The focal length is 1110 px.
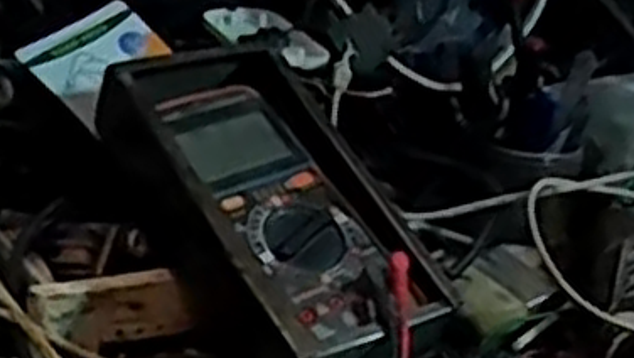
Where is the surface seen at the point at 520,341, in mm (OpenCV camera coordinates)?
(117, 94, 637)

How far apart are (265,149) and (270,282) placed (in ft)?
0.32

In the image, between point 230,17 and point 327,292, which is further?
point 230,17

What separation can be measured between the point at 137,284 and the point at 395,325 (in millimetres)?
142

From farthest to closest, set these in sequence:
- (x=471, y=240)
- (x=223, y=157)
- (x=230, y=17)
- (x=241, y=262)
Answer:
(x=230, y=17), (x=471, y=240), (x=223, y=157), (x=241, y=262)

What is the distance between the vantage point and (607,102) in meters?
0.77

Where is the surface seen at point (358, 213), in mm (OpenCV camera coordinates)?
(22, 19, 602)

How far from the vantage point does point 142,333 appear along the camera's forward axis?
59.5 centimetres

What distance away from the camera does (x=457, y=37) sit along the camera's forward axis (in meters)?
0.89

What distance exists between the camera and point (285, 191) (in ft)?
1.96

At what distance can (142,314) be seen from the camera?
59.4 cm

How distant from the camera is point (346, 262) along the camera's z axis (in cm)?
57.5

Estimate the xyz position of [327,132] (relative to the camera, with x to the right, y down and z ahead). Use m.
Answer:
(0.006, -0.026, 0.631)

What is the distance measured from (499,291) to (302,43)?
25.0cm

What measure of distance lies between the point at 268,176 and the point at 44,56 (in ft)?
0.54

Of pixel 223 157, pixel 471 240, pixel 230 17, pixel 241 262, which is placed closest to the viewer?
pixel 241 262

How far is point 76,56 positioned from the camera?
2.201 feet

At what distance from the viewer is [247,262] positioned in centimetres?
53.9

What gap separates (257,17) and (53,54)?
0.739 ft

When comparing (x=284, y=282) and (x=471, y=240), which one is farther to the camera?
(x=471, y=240)

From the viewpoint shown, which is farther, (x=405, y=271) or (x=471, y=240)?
(x=471, y=240)

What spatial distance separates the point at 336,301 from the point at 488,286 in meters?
0.14

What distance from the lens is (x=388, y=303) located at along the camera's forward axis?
1.807 ft
